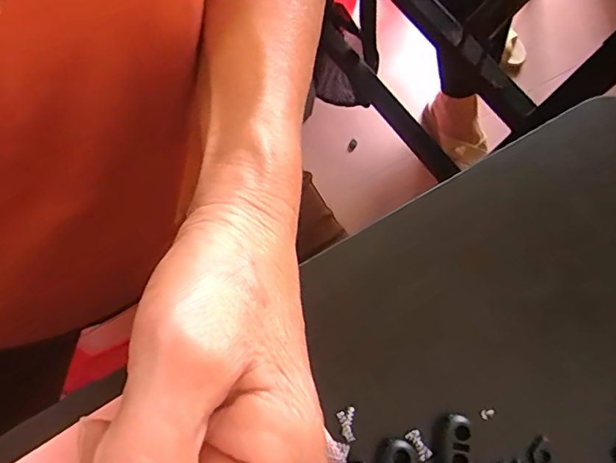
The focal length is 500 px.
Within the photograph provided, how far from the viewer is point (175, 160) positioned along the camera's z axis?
0.267m

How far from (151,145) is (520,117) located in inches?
16.90

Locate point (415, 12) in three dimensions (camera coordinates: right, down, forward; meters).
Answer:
(0.121, -0.247, 0.567)

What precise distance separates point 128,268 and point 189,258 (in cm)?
20.6

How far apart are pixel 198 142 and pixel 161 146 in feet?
0.080

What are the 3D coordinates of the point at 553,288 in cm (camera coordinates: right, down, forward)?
(16.9, 3.9, 36.1)

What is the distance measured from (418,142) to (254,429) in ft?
2.149

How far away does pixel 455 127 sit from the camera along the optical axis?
1048 millimetres

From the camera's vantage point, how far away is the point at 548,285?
367mm

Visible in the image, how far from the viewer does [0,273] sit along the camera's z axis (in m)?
0.257

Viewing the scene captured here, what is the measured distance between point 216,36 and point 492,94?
400mm

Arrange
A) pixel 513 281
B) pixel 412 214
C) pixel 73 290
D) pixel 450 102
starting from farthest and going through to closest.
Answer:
pixel 450 102 → pixel 412 214 → pixel 513 281 → pixel 73 290

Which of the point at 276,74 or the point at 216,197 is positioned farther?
the point at 276,74

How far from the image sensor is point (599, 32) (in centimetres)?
122.8

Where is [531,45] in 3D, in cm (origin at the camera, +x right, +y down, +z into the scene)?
(52.2, -43.8, 120.1)

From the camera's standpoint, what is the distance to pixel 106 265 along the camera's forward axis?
309 millimetres

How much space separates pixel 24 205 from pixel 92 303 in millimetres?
130

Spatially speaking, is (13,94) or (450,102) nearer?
(13,94)

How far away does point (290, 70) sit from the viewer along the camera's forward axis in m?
0.203

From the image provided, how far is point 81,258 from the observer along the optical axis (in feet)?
0.947

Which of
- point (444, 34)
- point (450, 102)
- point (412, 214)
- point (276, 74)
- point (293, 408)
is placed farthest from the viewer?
point (450, 102)

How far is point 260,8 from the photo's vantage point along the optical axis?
8.20 inches
